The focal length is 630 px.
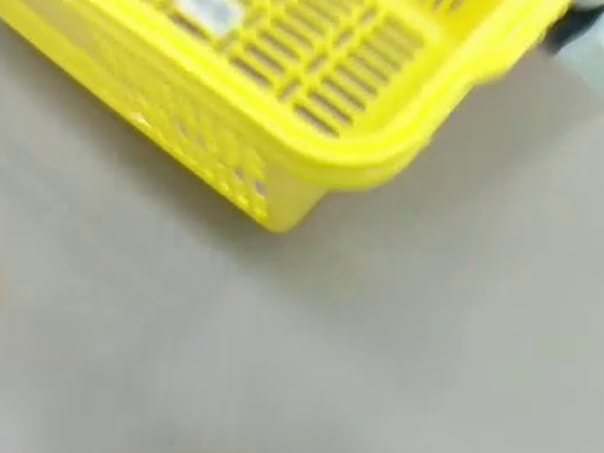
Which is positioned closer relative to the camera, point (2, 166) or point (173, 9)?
point (2, 166)

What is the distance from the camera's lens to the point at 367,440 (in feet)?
1.10

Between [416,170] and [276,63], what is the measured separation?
4.42 inches

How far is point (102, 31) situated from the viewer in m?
0.19

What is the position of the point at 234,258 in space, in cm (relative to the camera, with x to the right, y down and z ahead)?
(-3.9, 1.8, 35.6)

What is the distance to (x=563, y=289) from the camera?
375 millimetres

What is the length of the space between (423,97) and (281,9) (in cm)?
25.5

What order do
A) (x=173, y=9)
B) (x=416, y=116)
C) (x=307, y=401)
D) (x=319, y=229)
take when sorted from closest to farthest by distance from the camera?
1. (x=416, y=116)
2. (x=307, y=401)
3. (x=319, y=229)
4. (x=173, y=9)

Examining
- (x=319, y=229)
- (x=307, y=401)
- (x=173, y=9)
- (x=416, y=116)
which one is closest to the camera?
(x=416, y=116)

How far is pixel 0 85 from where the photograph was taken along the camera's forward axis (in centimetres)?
37.3

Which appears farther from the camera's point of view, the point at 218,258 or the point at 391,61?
the point at 391,61

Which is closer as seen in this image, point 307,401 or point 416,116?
point 416,116

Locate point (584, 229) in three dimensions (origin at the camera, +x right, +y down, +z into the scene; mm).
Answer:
(187, -1, 389)

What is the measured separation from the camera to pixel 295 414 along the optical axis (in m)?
0.33

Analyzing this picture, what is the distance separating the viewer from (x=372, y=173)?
0.580 ft

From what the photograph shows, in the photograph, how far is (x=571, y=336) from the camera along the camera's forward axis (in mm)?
366

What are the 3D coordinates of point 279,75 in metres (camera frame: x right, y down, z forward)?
(-0.015, -0.095, 0.388)

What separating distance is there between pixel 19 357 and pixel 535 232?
32.3cm

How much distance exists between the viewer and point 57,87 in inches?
14.81

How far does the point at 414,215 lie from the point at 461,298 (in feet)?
0.19

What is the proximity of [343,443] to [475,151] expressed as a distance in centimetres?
20.2

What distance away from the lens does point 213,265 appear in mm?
354

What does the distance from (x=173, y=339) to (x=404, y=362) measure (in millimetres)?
131
